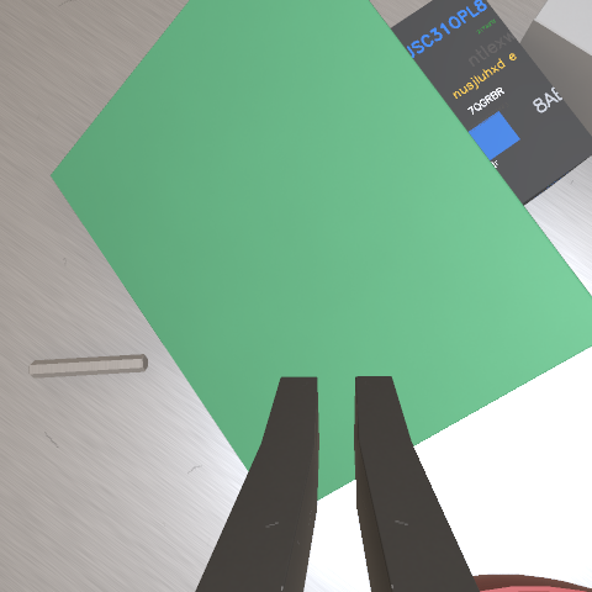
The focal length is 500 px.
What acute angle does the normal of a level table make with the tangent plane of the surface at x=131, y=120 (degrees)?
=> 64
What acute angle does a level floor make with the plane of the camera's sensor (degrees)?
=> 8
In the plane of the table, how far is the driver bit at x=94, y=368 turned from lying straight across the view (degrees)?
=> 3
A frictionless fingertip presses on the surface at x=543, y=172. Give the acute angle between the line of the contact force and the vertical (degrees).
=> 0
